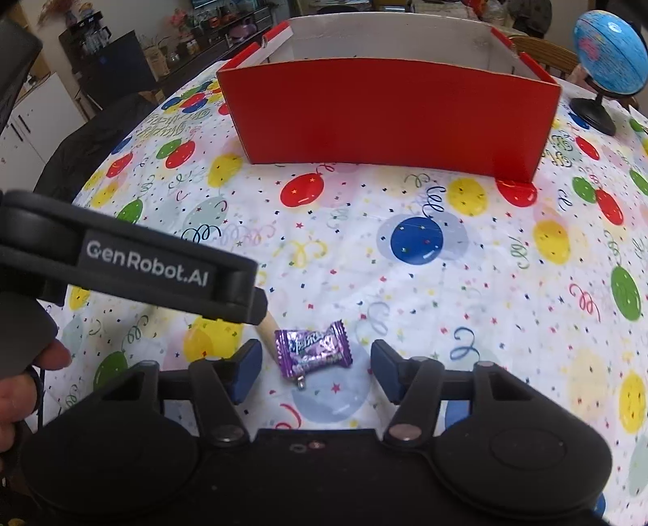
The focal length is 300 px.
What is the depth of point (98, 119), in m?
0.49
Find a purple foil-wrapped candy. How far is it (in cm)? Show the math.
Pixel: (313, 350)
Opposite edges: (277, 356), (349, 344)
Apparent span = √((349 - 277)² + (356 - 344)²) = 73 px
True span ≈ 4.3 cm
Distance = focal length · true span / apparent span = 300 · 4.3 / 73 = 17.7 cm
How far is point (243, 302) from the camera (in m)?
0.10
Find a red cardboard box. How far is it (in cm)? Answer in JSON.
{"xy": [389, 117], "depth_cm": 21.5}
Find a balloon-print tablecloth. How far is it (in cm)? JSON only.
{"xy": [466, 291], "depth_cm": 19.0}
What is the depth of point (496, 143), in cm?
20.7
